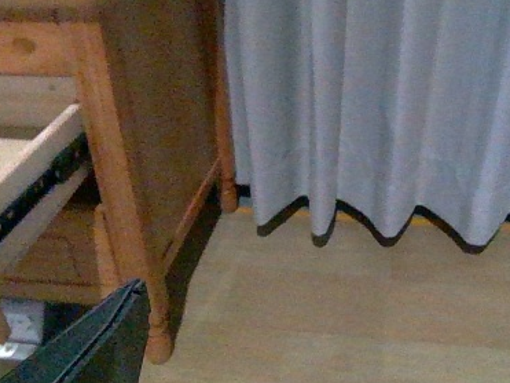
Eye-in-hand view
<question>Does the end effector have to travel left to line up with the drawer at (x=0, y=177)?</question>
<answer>Yes.</answer>
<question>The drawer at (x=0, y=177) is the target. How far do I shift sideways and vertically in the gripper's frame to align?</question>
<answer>It's 27.2 cm to the left and 15.2 cm down in the gripper's frame.</answer>
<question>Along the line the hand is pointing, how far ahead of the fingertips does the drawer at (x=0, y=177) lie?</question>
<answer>Roughly 30.7 cm ahead of the tips.</answer>
